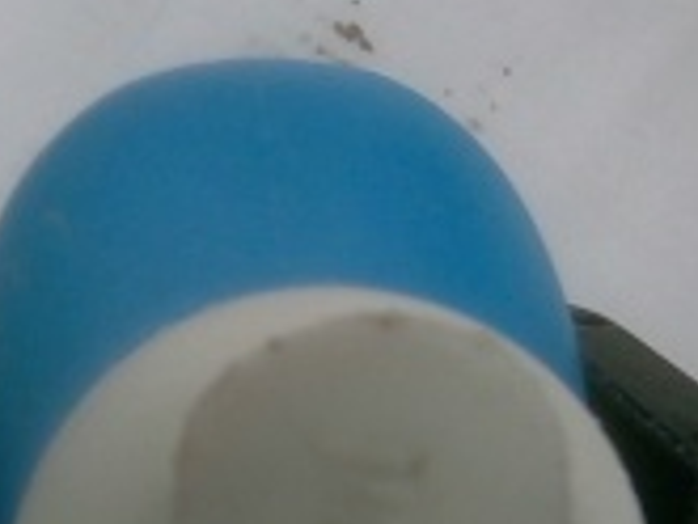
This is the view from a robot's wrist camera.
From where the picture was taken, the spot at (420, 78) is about 350 mm away.
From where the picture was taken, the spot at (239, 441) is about 60 mm away.
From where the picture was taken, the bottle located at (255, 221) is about 74 mm away.
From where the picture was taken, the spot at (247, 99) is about 88 mm away.
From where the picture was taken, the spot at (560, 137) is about 355 mm away.
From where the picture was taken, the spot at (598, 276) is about 356 mm away.
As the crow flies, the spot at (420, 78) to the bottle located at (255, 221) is 285 mm.
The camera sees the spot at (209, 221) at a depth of 74 mm.
